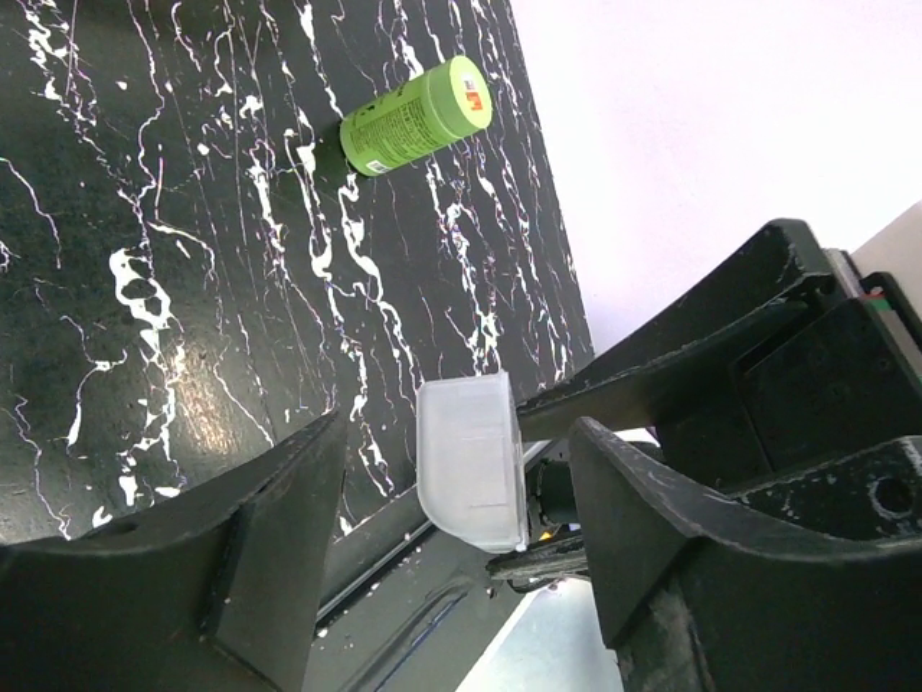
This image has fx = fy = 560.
the small green bottle seen at (440, 107)_width - 4.5 cm.
max dimension of the small green bottle seen at (440, 107) - 11.4 cm.
